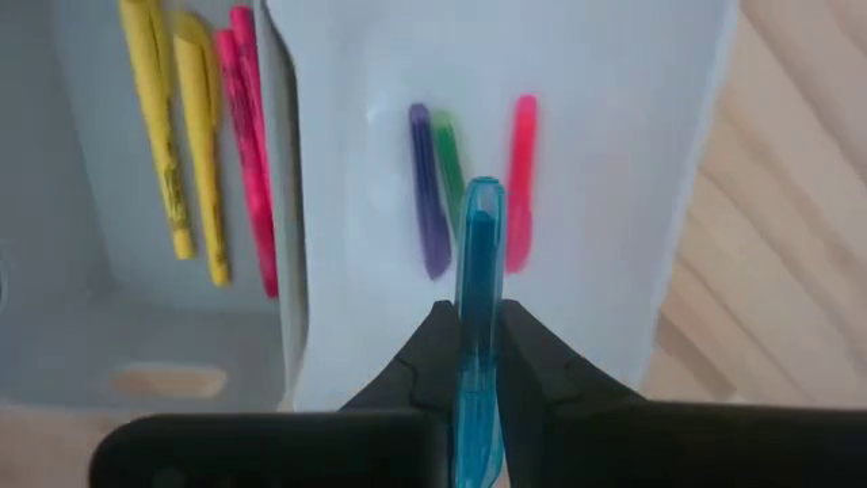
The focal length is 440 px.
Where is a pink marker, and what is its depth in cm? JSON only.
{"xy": [226, 48], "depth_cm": 20.2}
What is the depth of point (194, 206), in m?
0.234
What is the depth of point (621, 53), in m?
0.201
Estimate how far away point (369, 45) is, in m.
0.203
